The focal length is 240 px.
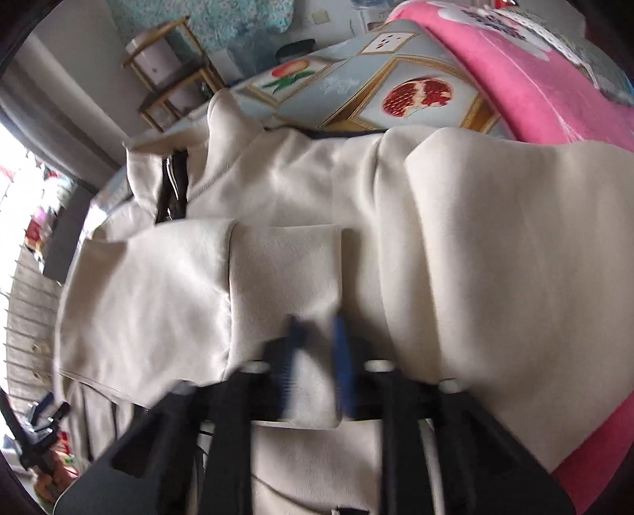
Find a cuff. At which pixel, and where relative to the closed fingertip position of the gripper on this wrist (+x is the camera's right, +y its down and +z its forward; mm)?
(285, 269), offset (-16, -33, -4)

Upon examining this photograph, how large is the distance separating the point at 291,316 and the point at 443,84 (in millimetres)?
214

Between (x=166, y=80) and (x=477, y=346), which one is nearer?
(x=477, y=346)

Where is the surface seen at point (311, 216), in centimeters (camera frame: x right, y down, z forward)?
(-0.2, -2.9, 15.0)

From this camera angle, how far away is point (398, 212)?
0.116 meters

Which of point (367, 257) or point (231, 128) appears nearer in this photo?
point (367, 257)

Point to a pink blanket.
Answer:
[535, 87]

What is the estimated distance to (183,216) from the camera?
0.638 feet

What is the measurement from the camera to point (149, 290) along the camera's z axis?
14.9 centimetres

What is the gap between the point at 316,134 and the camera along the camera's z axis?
0.184m

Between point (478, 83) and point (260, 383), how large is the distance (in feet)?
0.863

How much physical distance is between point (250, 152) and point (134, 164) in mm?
159

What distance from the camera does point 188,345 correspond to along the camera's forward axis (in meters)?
0.127

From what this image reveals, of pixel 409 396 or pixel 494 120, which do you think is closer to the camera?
pixel 409 396

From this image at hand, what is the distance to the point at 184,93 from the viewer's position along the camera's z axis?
1.148m

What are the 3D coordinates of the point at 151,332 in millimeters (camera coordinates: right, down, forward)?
(-112, 48, 136)

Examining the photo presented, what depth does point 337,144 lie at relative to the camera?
165 millimetres

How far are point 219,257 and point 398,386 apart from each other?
112mm

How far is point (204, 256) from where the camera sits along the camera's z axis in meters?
0.136
